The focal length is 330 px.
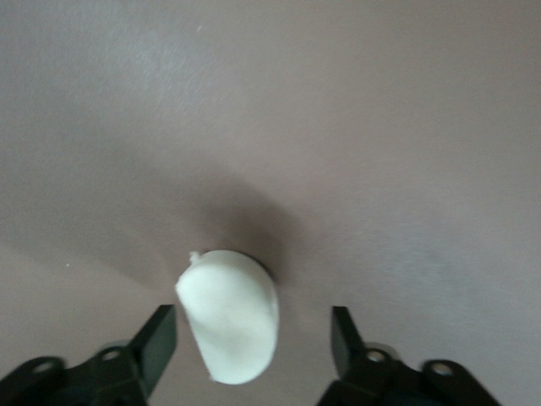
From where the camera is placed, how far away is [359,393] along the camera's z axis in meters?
0.085

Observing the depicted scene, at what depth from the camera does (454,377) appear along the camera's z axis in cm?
9.7

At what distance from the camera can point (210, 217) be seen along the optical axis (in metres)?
0.179

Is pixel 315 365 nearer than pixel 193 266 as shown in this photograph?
No

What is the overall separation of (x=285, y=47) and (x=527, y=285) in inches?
7.68

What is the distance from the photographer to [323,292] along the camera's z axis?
189 millimetres

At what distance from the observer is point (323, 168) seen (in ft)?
0.580

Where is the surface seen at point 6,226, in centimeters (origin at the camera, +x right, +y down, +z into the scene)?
(-14.4, 1.1, 17.6)

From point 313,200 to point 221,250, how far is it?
5.7 cm

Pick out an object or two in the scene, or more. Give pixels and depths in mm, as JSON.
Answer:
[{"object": "bun", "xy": [230, 315], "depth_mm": 158}]

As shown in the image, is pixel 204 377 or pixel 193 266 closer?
pixel 193 266

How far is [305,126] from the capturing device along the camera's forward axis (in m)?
0.173

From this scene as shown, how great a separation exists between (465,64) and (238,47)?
0.119 m

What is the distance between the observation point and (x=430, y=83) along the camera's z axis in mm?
171

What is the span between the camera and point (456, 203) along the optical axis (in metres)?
0.183

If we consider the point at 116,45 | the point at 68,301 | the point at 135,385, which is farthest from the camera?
the point at 68,301

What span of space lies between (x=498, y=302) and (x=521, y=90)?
121mm

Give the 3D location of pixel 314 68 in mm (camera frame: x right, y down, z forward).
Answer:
(21, -71, 168)
